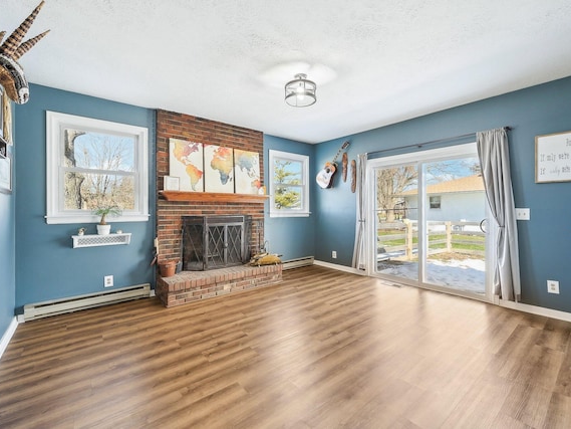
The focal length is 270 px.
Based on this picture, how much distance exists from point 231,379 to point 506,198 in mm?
3418

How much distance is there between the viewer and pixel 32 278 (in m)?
2.93

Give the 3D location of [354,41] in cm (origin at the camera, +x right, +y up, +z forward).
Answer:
(56, 139, 218)

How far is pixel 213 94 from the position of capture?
3.22m

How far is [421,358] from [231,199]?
10.2 feet

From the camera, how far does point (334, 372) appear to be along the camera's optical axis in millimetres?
1918

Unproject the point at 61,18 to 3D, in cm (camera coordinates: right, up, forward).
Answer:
(-159, 139, 196)

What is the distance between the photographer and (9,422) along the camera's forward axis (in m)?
1.51

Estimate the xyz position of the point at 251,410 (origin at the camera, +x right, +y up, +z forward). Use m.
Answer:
(-0.19, -1.13, 1.57)

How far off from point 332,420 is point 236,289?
8.18ft

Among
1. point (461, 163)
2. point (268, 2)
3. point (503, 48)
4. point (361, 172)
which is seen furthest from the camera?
point (361, 172)

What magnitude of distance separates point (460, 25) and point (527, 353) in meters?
2.60

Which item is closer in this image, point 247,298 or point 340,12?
point 340,12

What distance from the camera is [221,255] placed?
13.4ft

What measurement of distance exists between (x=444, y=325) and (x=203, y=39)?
3.39 metres

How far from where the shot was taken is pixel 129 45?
2256mm

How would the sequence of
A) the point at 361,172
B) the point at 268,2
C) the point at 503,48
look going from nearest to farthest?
1. the point at 268,2
2. the point at 503,48
3. the point at 361,172

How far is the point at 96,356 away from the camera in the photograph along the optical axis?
2176 millimetres

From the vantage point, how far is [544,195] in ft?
9.47

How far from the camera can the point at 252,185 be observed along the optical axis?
4538mm

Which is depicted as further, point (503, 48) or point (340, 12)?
point (503, 48)

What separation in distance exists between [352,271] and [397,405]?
331 centimetres
